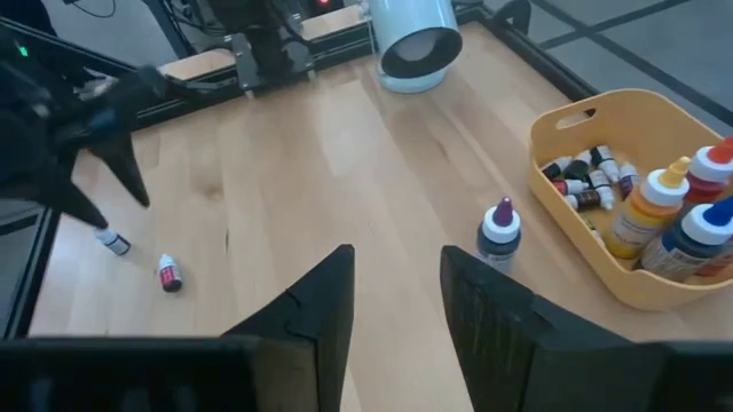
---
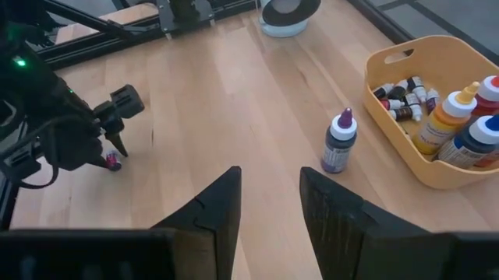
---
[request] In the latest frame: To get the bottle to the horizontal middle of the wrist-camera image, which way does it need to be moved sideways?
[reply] Left.
